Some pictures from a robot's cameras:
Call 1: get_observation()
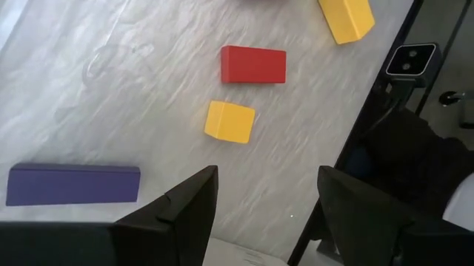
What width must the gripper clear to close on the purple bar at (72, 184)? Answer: 0.026 m
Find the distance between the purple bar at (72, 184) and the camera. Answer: 0.162 m
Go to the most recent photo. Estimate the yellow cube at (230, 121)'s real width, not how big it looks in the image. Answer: 0.040 m
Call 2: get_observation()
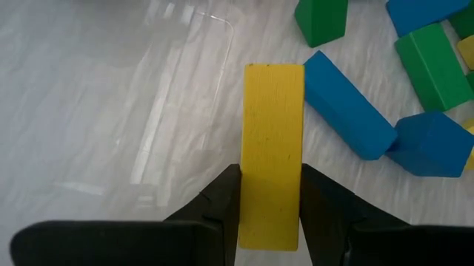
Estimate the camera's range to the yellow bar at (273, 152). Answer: 0.095 m
